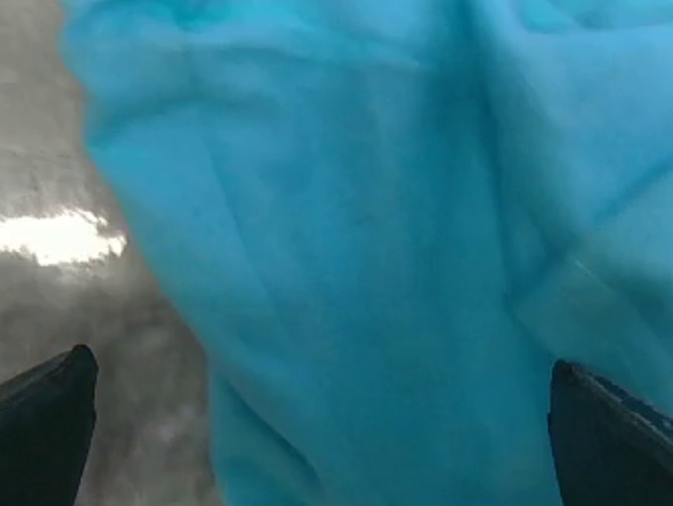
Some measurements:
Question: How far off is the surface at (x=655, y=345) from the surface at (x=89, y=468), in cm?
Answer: Roughly 11.7 centimetres in a straight line.

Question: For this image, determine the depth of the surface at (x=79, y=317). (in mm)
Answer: It's roughly 158 millimetres from the lens.

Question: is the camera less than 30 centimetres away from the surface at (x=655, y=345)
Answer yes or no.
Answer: yes

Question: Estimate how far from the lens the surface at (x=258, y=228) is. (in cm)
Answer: It's roughly 15.1 centimetres from the lens.

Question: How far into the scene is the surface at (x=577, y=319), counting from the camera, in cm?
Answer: The camera is 15.7 centimetres from the surface at (x=577, y=319).

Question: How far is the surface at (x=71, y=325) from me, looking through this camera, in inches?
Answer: Its depth is about 6.2 inches.

